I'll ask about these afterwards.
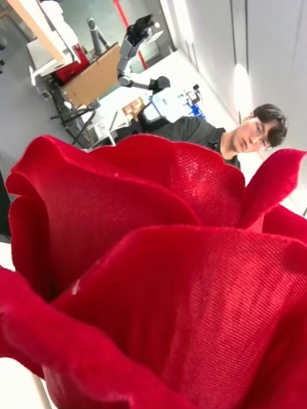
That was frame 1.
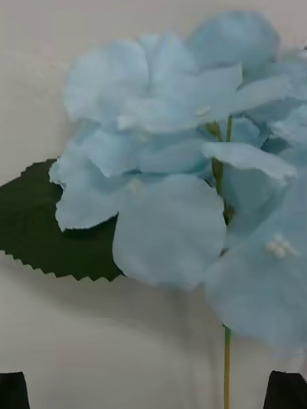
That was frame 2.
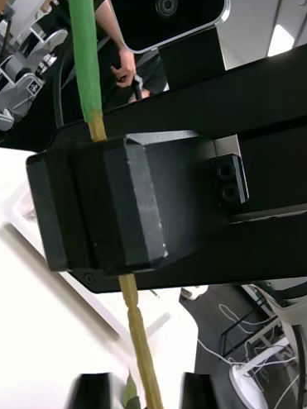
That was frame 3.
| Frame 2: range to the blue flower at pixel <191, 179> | 0.1 m |
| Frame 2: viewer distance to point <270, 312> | 0.1 m |
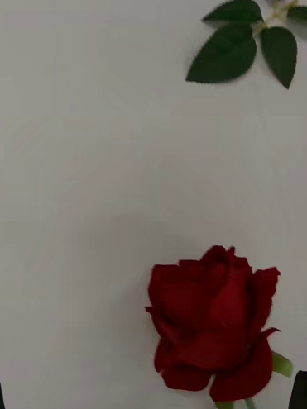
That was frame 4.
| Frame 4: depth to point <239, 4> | 0.3 m |
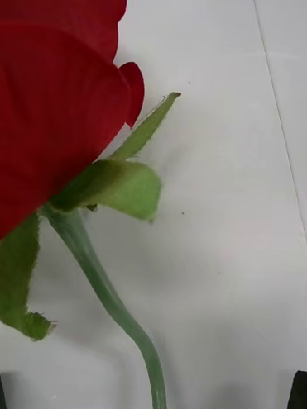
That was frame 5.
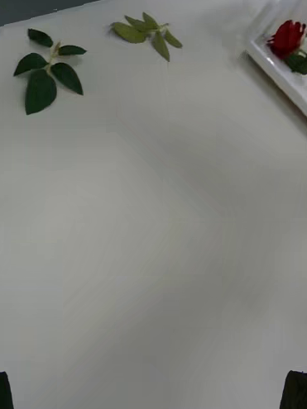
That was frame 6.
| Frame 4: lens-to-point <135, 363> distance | 0.2 m |
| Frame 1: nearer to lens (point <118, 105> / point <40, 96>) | point <40, 96> |
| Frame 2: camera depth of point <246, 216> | 0.1 m |
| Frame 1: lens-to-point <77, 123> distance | 5.6 m |
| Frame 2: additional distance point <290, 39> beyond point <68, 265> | 0.1 m |
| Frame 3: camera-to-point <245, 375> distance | 2.8 m |
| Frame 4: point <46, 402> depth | 0.2 m |
